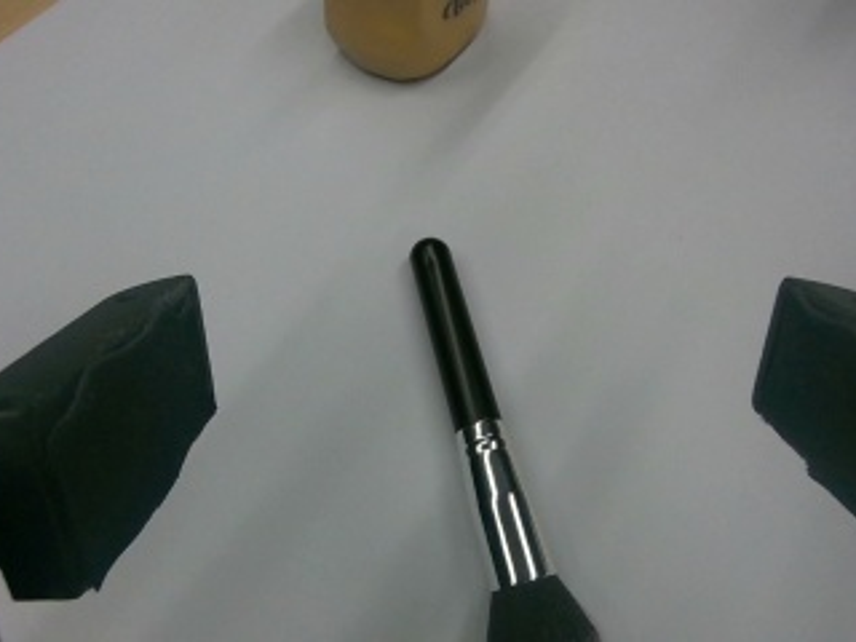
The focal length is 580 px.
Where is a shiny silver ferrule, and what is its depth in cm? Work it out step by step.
Pixel: (501, 514)
Edges: (472, 426), (524, 581)
Size in the image = sqrt((524 - 472)^2 + (581 - 426)^2) = 163 px
Physical size: about 4.9 cm
Depth = focal length * physical size / size in the image = 580 * 4.9 / 163 = 17.4 cm
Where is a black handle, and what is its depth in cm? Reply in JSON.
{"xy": [464, 370], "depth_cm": 20.3}
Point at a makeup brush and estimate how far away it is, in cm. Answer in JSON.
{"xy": [539, 613], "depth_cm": 16.5}
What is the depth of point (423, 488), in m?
0.20
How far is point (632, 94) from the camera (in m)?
0.28
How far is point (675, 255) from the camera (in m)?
0.24
